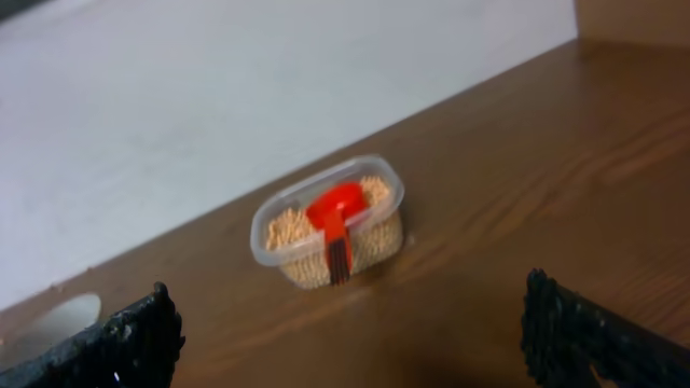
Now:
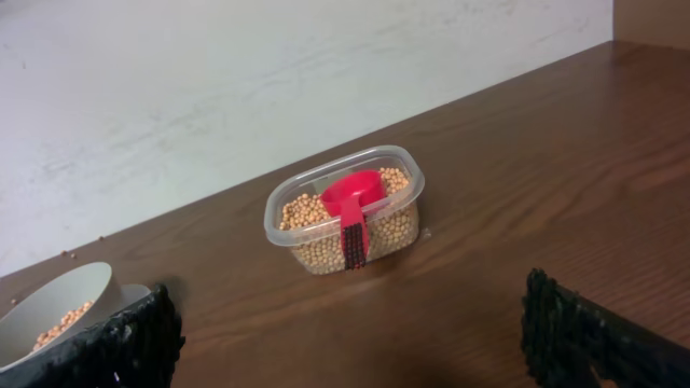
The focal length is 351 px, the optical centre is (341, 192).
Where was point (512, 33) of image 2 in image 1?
[481, 37]
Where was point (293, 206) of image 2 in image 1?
[279, 223]
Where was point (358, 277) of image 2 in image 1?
[346, 288]
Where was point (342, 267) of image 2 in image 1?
[329, 282]
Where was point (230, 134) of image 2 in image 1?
[212, 155]
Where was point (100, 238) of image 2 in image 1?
[88, 269]
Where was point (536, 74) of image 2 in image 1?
[507, 75]
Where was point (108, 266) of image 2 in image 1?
[97, 299]
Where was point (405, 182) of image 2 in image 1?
[386, 192]
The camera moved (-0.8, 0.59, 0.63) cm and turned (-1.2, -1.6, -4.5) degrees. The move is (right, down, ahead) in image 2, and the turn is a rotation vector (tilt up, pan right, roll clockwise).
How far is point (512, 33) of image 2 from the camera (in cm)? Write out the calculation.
Same point in image 1: (481, 37)
Lens distortion: small
With the camera's turn undone = (481, 37) rotated by (1.2, 1.6, 4.5) degrees = (506, 38)
Shift in x = 506 − 512 = -6 px, too small to triangulate
Depth ≈ 57.7 cm
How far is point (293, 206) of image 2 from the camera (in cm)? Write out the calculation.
Same point in image 1: (279, 223)
Lens distortion: small
With the camera's turn undone = (279, 223) rotated by (1.2, 1.6, 4.5) degrees = (287, 211)
Shift in x = 287 − 293 = -6 px, too small to triangulate
Depth ≈ 38.6 cm
